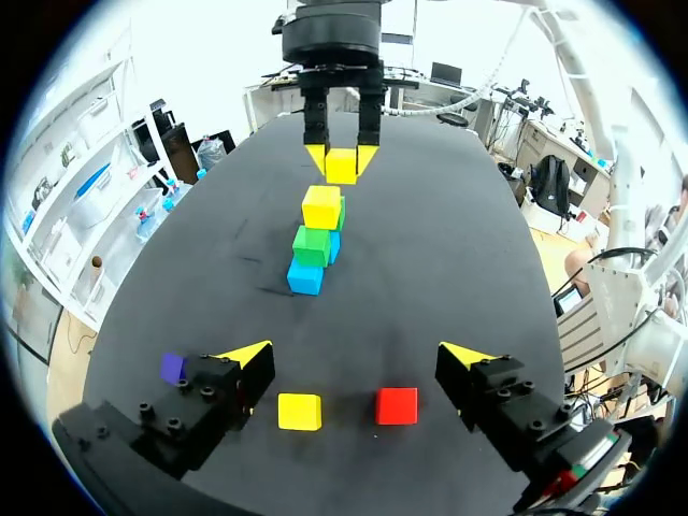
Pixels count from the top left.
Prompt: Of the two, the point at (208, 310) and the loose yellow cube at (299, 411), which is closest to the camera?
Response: The loose yellow cube at (299, 411).

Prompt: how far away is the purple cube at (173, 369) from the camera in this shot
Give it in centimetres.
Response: 14.9 cm.

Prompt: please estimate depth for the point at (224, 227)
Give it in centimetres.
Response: 30.7 cm.

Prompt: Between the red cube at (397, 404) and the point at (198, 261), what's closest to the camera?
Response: The red cube at (397, 404).

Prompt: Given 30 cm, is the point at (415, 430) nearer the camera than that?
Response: Yes.

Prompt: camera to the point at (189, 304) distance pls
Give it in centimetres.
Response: 22.5 cm.

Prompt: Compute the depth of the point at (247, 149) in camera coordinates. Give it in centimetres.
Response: 48.2 cm.

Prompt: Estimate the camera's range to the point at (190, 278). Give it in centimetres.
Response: 24.8 cm.

